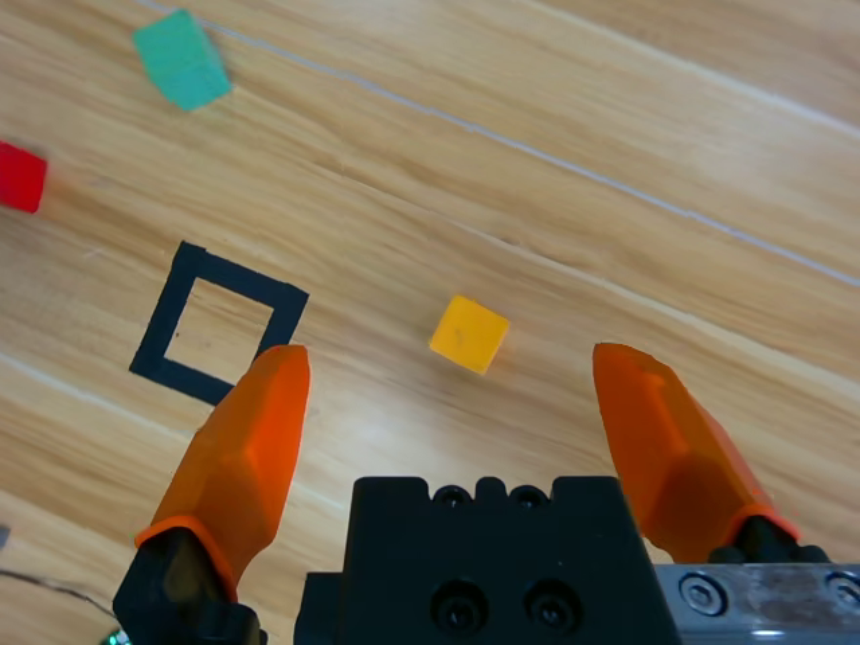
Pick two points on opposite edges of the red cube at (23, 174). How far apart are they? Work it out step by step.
Physical span ≈ 4.1 cm
Opposite edges: (23, 151), (23, 210)
Span in pixels = 210 − 151 = 59 px
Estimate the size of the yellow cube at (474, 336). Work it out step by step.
Physical span ≈ 4.0 cm
Opposite edges: (441, 320), (497, 348)
Span in pixels = √((497 − 441)² + (348 − 320)²) = 63 px
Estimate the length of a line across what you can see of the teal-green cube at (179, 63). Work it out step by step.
Physical span ≈ 4.7 cm
Opposite edges: (150, 79), (213, 46)
Span in pixels = √((213 − 150)² + (79 − 46)²) = 71 px
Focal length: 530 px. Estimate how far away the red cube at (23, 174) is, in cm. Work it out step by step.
Depth = focal length × physical span / span in pixels = 530 × 4.1 / 59 = 36.8 cm
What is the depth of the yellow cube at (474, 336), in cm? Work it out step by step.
Depth = focal length × physical span / span in pixels = 530 × 4.0 / 63 = 33.7 cm
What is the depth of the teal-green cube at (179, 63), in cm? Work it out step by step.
Depth = focal length × physical span / span in pixels = 530 × 4.7 / 71 = 35.1 cm
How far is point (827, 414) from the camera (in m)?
0.367
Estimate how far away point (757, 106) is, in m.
0.369
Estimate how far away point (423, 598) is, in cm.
6.5
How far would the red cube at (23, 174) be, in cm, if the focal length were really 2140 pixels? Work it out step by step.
Depth = focal length × physical span / span in pixels = 2140 × 4.1 / 59 = 148.7 cm
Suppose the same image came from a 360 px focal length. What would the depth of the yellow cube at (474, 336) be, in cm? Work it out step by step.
Depth = focal length × physical span / span in pixels = 360 × 4.0 / 63 = 22.9 cm
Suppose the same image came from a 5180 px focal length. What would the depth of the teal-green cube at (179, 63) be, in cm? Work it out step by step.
Depth = focal length × physical span / span in pixels = 5180 × 4.7 / 71 = 342.9 cm
